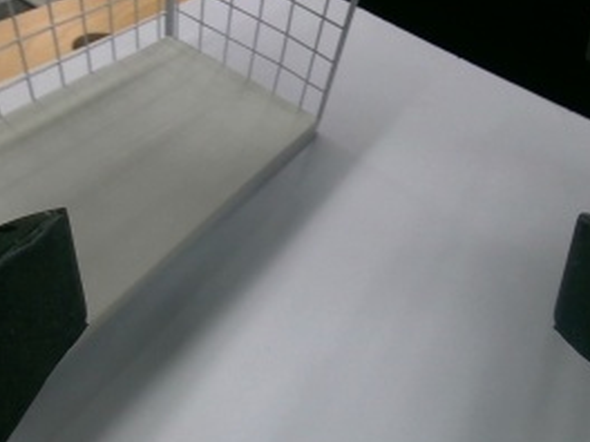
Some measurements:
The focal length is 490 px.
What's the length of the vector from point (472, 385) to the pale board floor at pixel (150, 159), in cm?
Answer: My estimate is 24.0 centimeters.
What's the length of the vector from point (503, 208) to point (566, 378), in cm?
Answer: My estimate is 13.9 centimeters.
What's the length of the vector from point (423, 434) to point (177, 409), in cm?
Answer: My estimate is 12.7 centimeters.
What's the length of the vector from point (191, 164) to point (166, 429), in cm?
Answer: My estimate is 16.7 centimeters.
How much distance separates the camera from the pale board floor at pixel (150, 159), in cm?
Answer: About 31.4 centimeters.
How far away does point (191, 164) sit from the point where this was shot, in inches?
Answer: Depth: 12.6 inches.
